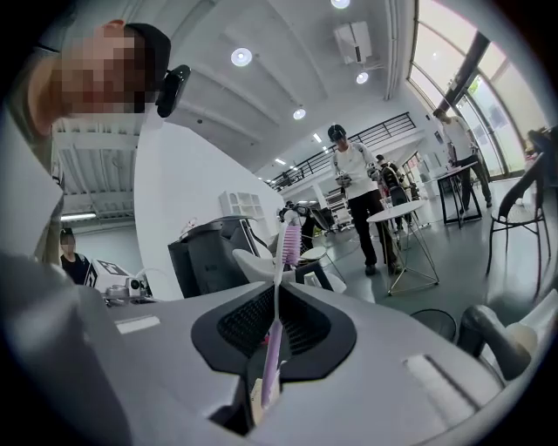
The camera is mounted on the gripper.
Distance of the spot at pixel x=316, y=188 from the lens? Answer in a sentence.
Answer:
Its depth is about 17.4 ft.
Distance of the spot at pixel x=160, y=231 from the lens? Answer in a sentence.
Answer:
Its depth is about 3.0 ft.
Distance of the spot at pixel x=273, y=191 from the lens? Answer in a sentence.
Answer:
Its depth is about 14.9 ft.
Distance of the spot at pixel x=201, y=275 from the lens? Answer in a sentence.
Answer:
Its depth is about 3.1 ft.
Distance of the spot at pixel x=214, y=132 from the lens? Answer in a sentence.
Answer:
Its depth is about 15.4 ft.
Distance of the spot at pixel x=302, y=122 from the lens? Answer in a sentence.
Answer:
Its depth is about 16.8 ft.
